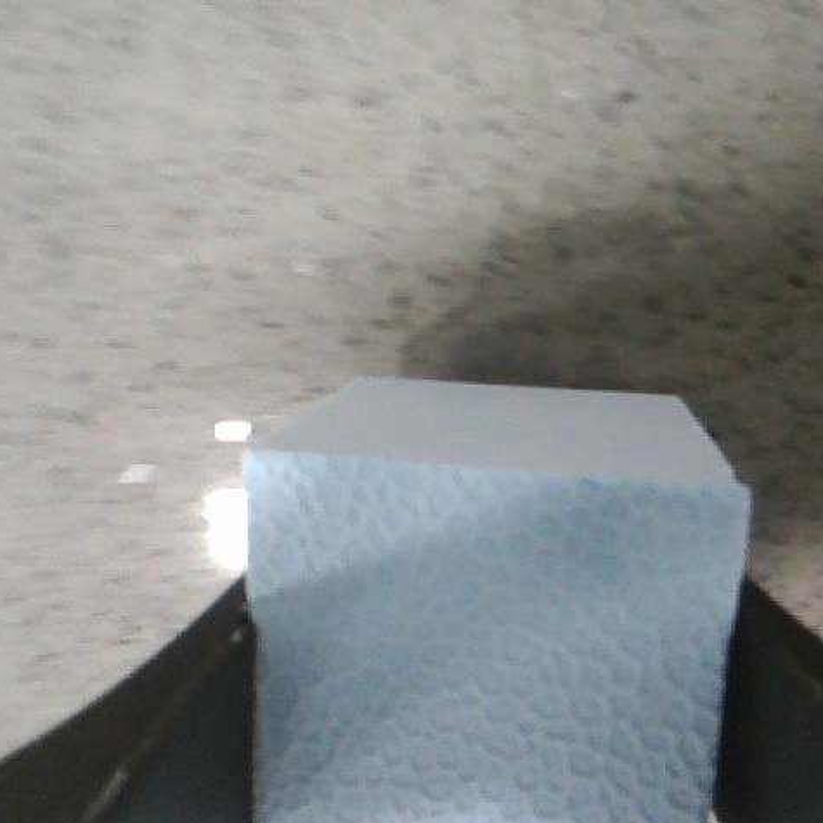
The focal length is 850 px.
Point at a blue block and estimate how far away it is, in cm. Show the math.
Location: (494, 579)
Endpoints: (252, 605), (735, 605)
Apparent span = 735 - 252 = 483 px
Real span ~ 5.5 cm
Distance = focal length * real span / apparent span = 850 * 5.5 / 483 = 9.7 cm
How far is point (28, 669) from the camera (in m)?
0.195
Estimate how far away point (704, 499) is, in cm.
9.8
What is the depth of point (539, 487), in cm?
9.9
